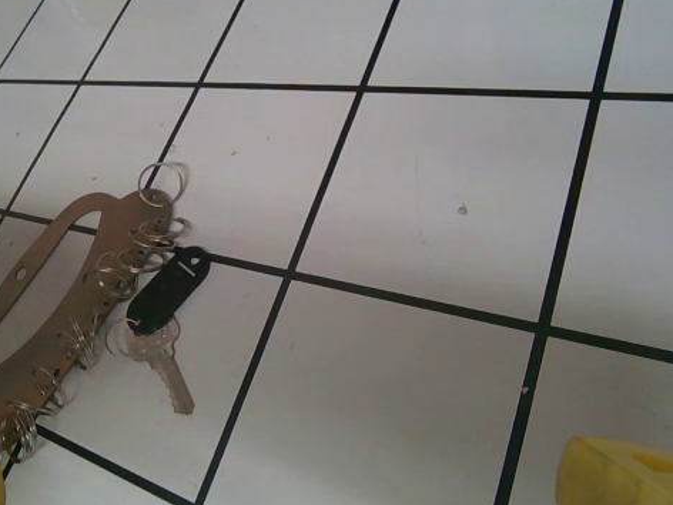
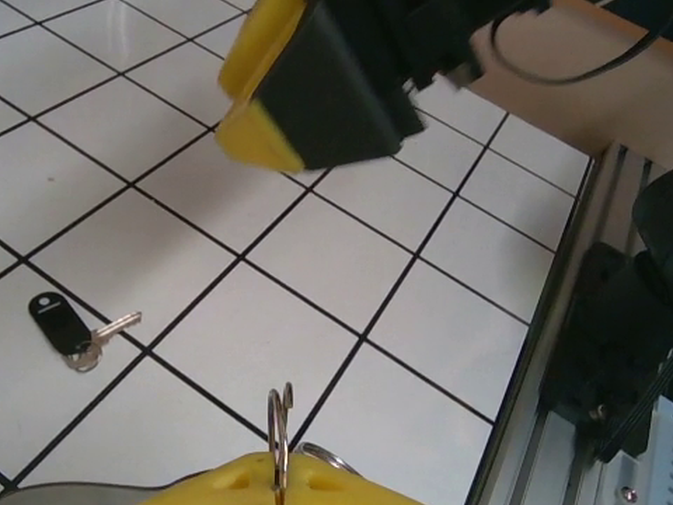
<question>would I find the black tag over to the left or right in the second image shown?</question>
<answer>Left</answer>
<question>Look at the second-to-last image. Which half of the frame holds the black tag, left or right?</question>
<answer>Left</answer>
